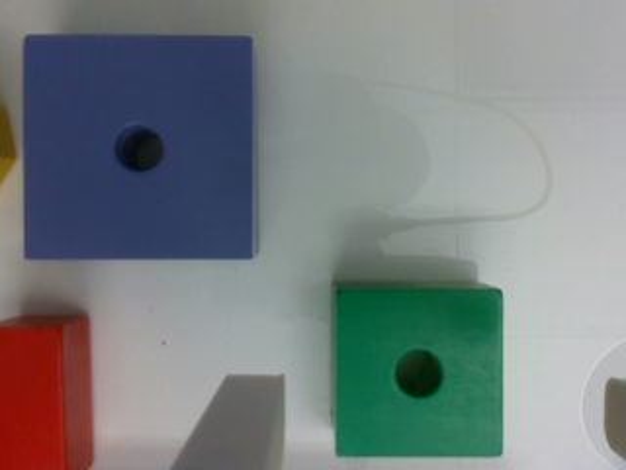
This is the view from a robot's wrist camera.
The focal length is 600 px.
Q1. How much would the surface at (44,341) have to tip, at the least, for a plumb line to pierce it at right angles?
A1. 3°

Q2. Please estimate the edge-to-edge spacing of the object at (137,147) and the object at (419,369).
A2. 32 millimeters

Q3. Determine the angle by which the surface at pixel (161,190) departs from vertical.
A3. 90°

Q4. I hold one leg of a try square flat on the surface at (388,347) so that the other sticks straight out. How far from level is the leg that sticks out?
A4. 88°

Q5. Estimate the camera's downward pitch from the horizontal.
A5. 88°

